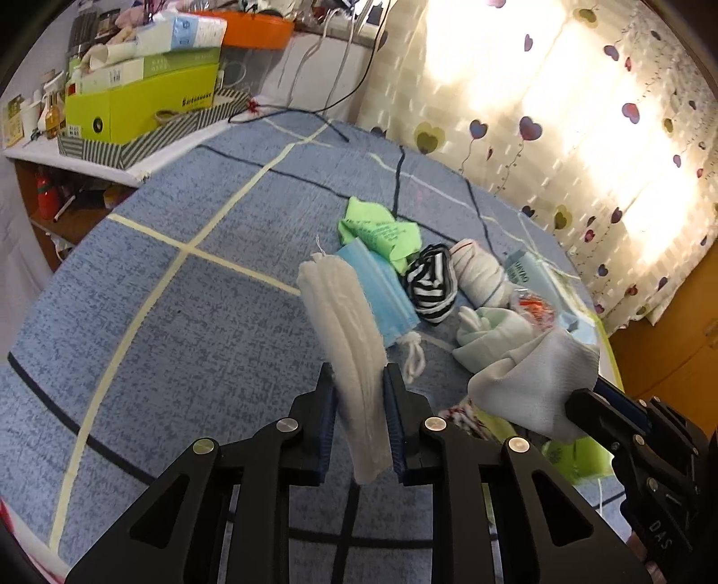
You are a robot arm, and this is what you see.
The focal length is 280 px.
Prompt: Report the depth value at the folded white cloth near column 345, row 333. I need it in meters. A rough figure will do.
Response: I'd estimate 0.11 m.

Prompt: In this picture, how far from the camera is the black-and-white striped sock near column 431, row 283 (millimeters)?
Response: It's roughly 231 mm from the lens.

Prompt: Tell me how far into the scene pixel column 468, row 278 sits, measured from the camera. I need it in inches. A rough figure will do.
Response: Roughly 10 in.

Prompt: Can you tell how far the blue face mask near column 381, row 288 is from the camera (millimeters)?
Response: Roughly 201 mm from the viewpoint.

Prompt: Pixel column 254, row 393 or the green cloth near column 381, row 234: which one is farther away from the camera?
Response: The green cloth near column 381, row 234 sits farther back.

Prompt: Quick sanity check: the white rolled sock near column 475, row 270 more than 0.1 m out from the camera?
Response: yes

